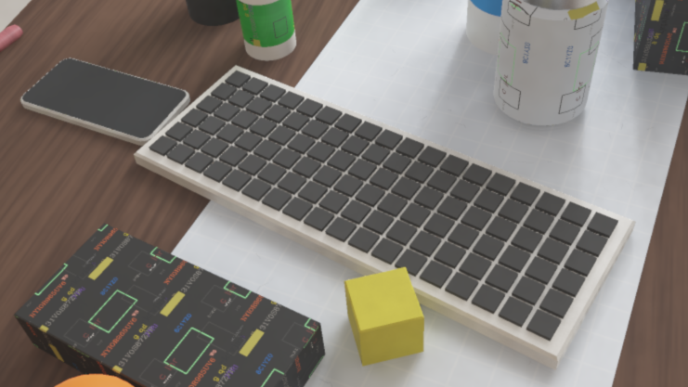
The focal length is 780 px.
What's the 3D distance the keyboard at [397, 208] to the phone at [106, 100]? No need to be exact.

29 centimetres

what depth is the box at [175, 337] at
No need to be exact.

47 centimetres

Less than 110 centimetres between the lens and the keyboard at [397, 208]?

yes

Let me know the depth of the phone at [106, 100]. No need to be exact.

68 centimetres

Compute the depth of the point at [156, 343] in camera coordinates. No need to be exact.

47 centimetres

